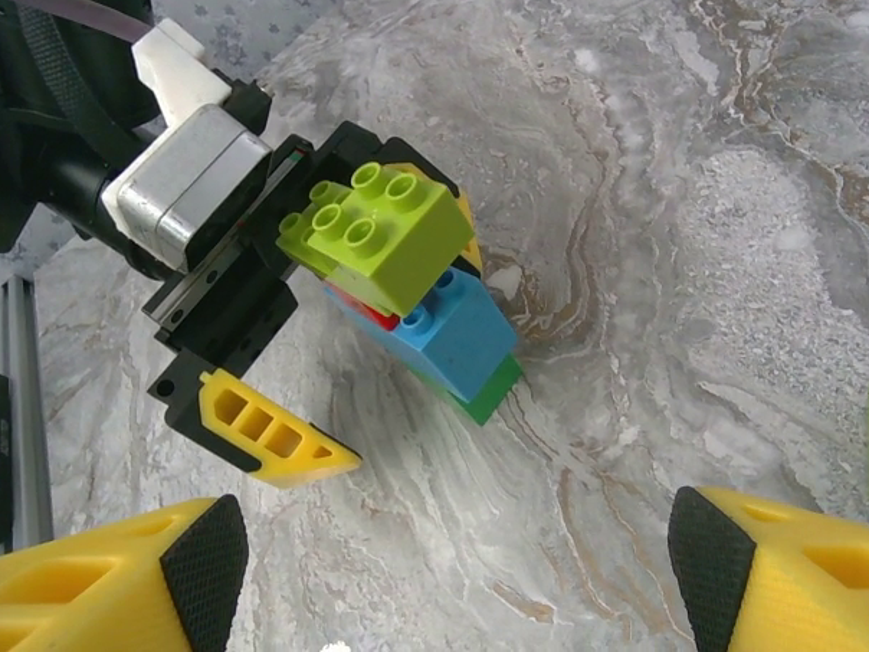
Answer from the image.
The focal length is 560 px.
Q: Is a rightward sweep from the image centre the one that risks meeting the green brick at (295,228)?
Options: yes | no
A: no
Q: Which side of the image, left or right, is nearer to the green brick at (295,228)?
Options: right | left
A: left
